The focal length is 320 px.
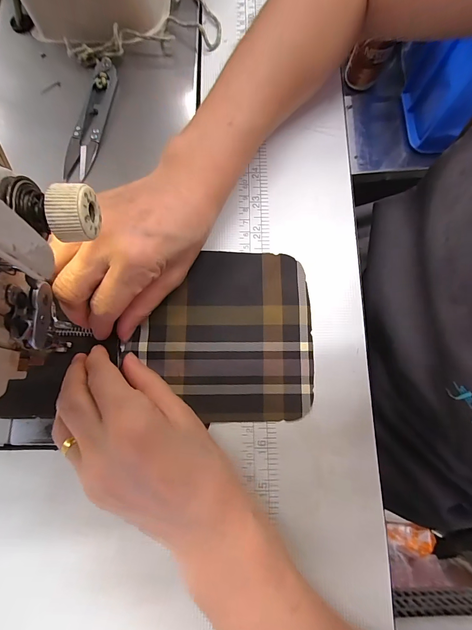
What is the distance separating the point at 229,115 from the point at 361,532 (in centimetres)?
27.5

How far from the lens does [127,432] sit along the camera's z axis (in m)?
0.151

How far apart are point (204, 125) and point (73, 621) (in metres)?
0.314

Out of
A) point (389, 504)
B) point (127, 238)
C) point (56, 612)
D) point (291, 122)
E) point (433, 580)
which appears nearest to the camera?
point (127, 238)

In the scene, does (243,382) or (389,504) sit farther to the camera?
(389,504)

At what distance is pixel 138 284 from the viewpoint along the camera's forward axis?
18.0 cm

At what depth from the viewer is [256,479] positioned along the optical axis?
0.698 ft

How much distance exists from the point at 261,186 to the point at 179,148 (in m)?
0.075

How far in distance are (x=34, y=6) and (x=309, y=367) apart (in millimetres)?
353

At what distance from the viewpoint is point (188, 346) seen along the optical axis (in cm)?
22.6

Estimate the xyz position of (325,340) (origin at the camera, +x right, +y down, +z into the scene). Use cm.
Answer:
(6.3, 1.8, 23.1)

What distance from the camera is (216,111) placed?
0.208 meters

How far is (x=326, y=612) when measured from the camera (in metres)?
0.166

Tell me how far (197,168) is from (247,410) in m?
0.161

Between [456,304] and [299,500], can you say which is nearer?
[456,304]

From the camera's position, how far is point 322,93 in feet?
0.829

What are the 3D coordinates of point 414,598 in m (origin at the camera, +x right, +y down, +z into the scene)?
(0.205, 0.325, 0.385)

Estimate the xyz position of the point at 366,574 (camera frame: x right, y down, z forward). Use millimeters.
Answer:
(79, 156, 201)

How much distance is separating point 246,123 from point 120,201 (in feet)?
0.317

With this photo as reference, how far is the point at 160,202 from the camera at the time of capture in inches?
7.32

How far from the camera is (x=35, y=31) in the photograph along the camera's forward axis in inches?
10.72

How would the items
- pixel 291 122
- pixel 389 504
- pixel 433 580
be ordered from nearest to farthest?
pixel 291 122, pixel 389 504, pixel 433 580

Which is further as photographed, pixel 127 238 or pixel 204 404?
pixel 204 404
